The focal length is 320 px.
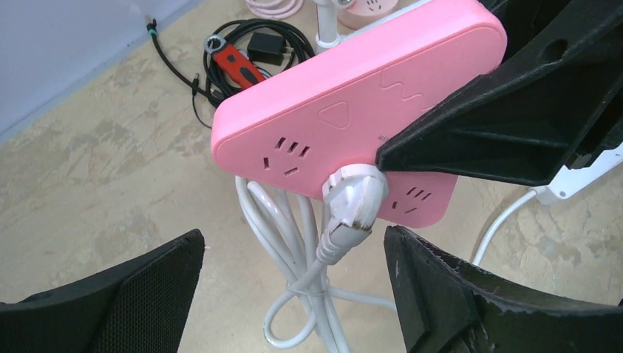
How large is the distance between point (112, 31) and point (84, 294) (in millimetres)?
560

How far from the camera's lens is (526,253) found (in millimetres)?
361

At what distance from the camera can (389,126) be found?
142 mm

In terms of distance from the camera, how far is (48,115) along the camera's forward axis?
461mm

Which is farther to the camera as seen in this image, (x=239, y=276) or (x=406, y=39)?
(x=239, y=276)

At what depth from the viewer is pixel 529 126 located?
13.2 centimetres

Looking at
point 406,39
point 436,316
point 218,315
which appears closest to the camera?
point 436,316

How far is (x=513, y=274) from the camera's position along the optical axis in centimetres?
35.3

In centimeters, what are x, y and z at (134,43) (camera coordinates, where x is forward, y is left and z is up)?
(51.3, 28.6, 21.4)

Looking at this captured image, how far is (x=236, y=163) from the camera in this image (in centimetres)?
15.0

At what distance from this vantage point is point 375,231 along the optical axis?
379 mm

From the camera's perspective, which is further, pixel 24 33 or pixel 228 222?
pixel 24 33

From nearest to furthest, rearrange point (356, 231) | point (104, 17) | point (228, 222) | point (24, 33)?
point (356, 231)
point (228, 222)
point (24, 33)
point (104, 17)

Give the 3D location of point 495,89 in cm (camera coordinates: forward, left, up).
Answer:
(11.9, -7.0, 3.3)

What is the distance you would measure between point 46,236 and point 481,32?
1.633ft

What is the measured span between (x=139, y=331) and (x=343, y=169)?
0.339 ft

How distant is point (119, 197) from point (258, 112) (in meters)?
0.356

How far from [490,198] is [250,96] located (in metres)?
0.353

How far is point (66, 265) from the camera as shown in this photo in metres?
0.379

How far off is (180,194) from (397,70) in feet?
1.158

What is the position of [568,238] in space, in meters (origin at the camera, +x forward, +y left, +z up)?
(0.365, -0.303, -0.073)

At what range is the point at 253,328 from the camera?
13.59 inches
